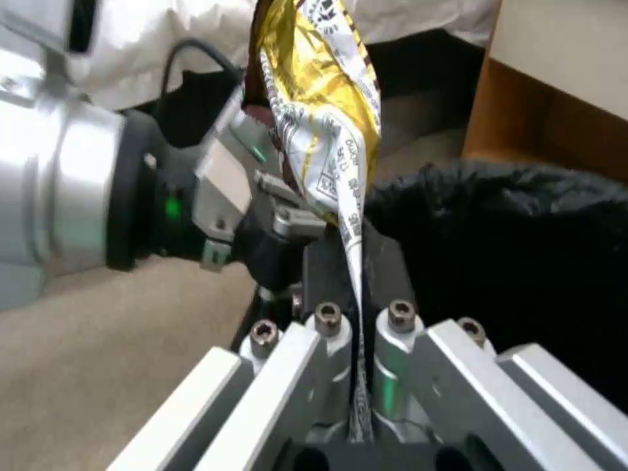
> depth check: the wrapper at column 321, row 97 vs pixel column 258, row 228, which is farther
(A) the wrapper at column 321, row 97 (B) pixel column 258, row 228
(B) pixel column 258, row 228
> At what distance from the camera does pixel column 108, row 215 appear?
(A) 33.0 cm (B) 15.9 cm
(B) 15.9 cm
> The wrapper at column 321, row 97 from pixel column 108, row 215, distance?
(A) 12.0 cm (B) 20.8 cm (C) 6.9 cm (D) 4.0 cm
(A) 12.0 cm
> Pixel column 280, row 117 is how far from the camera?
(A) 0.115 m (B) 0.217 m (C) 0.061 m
(A) 0.115 m
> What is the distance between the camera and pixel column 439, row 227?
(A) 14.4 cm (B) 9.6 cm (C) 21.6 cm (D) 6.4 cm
(C) 21.6 cm
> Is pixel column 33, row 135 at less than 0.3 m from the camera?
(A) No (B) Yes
(B) Yes
